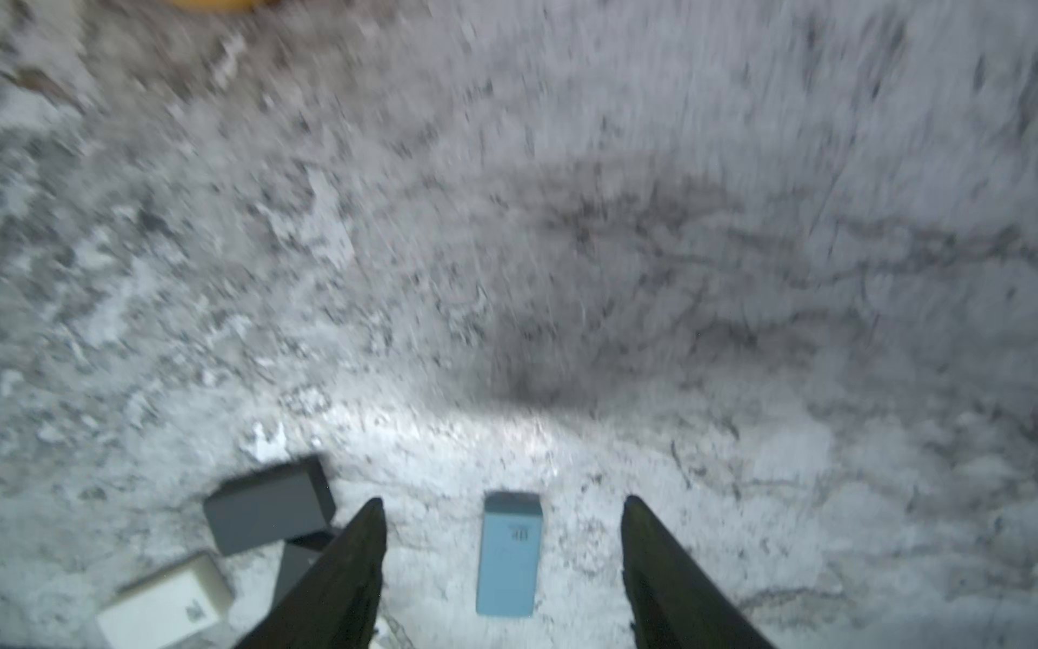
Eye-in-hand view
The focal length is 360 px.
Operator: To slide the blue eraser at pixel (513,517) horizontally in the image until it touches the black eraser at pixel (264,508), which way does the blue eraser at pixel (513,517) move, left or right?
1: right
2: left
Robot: 2
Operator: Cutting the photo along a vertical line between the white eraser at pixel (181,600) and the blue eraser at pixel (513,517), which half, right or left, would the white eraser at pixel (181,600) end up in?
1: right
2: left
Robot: 2
